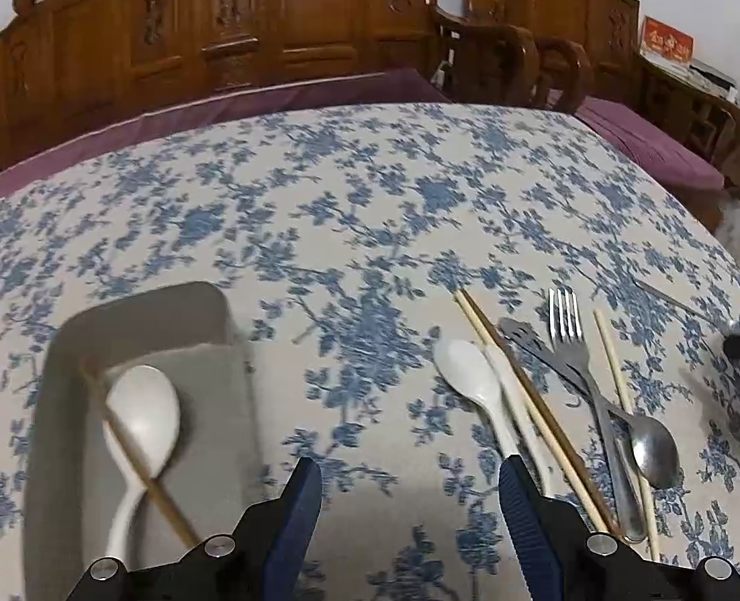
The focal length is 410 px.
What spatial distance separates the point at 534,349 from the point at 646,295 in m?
0.147

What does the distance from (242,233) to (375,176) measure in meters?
0.151

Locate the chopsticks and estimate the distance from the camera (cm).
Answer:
[537,409], 22.6 cm

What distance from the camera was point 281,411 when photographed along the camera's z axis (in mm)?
228

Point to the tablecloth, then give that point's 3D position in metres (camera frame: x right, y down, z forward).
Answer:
(346, 188), at (-0.025, -0.112, 0.400)

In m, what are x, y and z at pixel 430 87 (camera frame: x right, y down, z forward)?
(0.147, -0.580, 1.002)

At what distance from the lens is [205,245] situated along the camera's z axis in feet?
1.110

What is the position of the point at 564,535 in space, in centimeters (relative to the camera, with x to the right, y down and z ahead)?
(4.2, 5.0, 7.2)

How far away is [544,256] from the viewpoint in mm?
334

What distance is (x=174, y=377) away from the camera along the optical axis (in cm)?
23.9

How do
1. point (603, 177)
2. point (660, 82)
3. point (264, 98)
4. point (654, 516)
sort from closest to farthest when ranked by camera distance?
point (654, 516) < point (603, 177) < point (264, 98) < point (660, 82)

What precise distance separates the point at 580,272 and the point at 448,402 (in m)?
0.184

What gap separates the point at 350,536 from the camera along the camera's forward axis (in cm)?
17.8

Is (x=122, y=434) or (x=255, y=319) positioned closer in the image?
(x=122, y=434)

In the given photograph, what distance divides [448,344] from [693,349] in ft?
0.716

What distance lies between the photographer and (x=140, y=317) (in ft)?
0.752

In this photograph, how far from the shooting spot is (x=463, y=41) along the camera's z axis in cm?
85.5

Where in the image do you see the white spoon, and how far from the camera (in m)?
(473, 376), 0.228 m

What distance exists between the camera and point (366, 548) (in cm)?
17.4

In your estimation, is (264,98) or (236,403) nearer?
(236,403)
